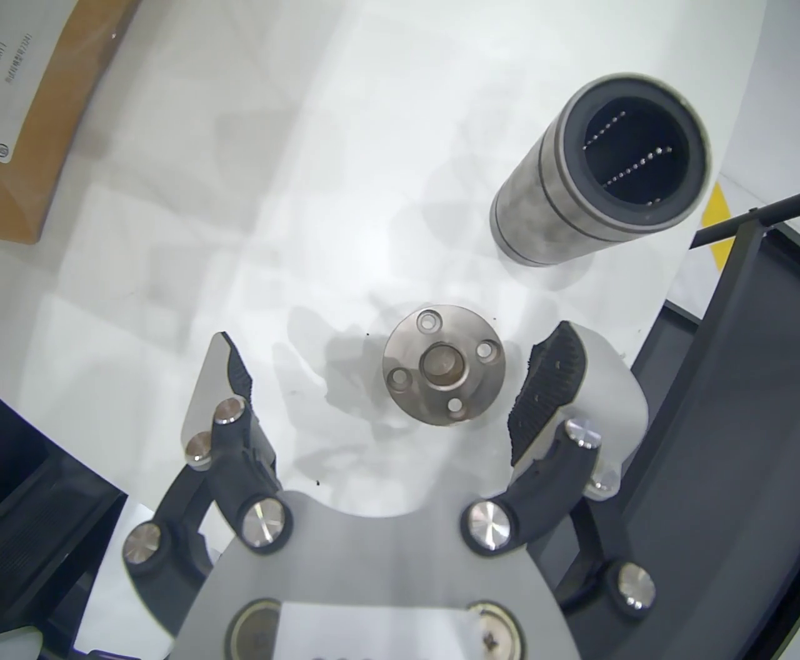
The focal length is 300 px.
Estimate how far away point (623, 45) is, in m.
0.15
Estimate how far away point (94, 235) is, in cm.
17.3
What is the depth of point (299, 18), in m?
0.16
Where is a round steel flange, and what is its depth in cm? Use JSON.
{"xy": [442, 356], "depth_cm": 13.6}
